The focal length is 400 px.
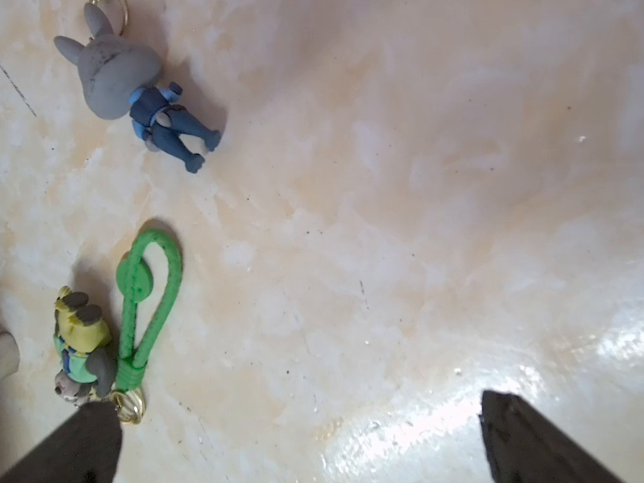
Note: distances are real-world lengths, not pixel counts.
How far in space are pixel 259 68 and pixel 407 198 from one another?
7.7 cm

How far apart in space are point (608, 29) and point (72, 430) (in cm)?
16.9

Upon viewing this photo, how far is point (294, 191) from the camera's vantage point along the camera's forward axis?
0.539ft

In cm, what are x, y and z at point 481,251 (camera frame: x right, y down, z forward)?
(5.6, 0.3, 14.6)

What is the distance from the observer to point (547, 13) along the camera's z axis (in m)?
0.121

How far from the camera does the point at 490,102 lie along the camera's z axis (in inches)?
5.22

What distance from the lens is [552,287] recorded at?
14.1cm

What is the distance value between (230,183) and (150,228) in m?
0.054

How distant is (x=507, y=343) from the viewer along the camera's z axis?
0.152 m

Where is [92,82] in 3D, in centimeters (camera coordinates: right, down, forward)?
(-9.1, -5.9, 14.8)

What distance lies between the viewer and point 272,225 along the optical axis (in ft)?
0.564

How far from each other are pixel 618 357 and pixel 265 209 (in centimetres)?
13.4

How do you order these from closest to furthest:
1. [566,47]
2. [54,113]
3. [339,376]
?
[566,47], [339,376], [54,113]

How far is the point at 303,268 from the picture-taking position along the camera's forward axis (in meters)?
0.172

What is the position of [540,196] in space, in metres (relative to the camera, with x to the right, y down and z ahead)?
(0.072, -0.014, 0.135)

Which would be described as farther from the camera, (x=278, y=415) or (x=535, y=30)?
(x=278, y=415)

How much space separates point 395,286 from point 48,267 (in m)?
0.206

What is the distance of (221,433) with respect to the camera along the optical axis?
0.213 m

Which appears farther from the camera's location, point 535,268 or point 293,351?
point 293,351

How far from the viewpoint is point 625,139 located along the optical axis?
12.4 centimetres

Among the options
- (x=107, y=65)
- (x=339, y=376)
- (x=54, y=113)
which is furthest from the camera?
(x=54, y=113)

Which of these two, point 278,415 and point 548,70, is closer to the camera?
point 548,70

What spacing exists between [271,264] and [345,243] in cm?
3.6
